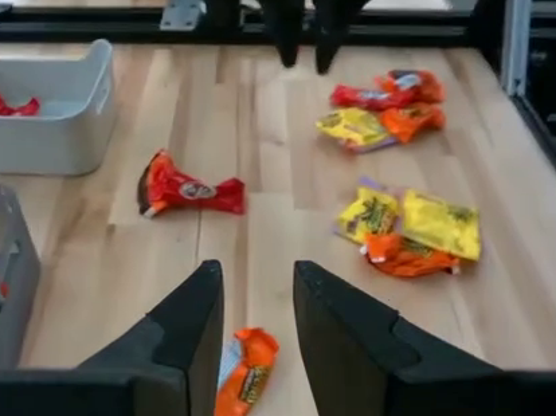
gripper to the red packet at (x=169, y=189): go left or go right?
left
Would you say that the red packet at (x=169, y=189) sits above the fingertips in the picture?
yes
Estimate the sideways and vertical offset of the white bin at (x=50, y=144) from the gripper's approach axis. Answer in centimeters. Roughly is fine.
17 left / 3 down
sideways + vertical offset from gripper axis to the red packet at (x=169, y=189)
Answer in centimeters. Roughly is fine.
6 left / 7 down
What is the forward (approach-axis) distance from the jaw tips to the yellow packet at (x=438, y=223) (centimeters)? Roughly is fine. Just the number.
26
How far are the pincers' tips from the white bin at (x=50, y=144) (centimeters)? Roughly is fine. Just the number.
35
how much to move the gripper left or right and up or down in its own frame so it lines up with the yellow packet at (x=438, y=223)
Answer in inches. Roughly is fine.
7 right / 4 down
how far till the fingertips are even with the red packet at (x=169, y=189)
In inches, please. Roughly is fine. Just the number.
11
